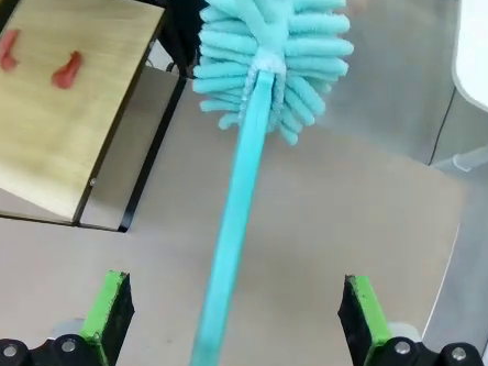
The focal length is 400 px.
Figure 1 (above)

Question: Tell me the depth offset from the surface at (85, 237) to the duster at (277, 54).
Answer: -27.9 cm.

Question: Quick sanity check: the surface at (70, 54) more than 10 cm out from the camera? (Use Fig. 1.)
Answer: Yes.

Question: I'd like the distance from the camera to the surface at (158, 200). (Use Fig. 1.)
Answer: 45.9 cm.

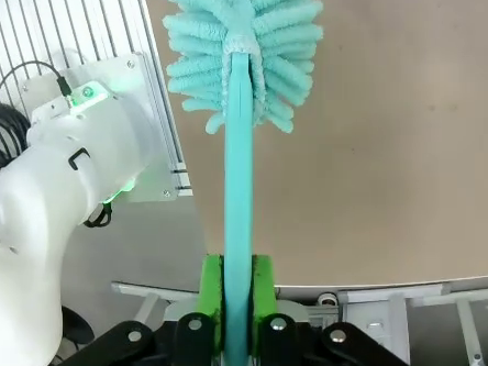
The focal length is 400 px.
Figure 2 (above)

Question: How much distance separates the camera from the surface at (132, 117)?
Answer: 53.8 cm.

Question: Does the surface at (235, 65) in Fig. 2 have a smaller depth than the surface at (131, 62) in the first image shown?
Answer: Yes.

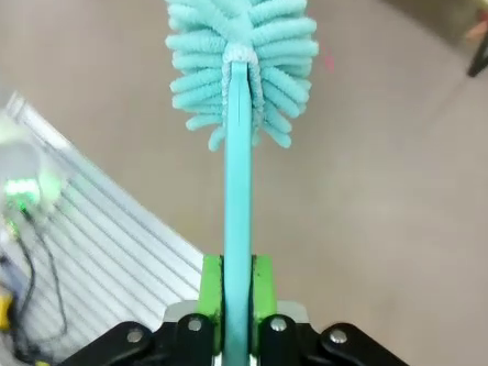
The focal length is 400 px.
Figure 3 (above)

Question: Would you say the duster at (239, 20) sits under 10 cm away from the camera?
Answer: No.

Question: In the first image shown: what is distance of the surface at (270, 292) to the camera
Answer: 45.1 cm.

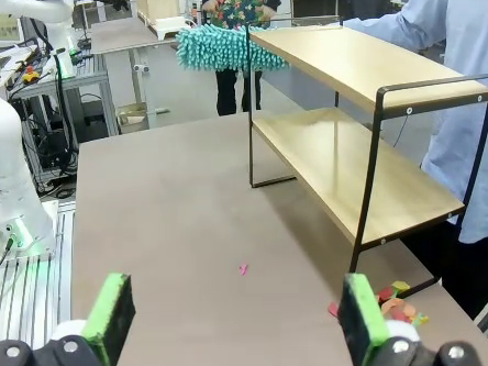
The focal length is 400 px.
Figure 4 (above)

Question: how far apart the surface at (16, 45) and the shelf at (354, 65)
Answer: 327.9 cm.

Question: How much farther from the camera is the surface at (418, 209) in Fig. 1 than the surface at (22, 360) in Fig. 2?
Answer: 15.4 cm.

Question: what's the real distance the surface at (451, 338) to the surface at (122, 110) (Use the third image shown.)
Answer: 55.8 cm.

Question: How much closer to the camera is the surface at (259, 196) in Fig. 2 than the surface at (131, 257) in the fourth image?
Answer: 26.0 cm.

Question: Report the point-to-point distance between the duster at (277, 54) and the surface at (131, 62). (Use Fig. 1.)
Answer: 18.5 cm.

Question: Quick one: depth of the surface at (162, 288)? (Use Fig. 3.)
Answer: 67.9 cm.

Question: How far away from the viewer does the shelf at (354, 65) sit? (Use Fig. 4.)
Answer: 50.2 cm.

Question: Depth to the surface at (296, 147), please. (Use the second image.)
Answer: 40.3 cm.

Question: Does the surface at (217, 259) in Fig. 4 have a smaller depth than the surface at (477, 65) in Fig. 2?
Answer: No.

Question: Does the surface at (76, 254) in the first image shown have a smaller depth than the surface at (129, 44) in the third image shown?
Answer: Yes.

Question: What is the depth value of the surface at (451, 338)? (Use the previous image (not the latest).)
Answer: 45.6 cm.

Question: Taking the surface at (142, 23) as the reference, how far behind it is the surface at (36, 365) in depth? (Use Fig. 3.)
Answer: 17.3 cm.

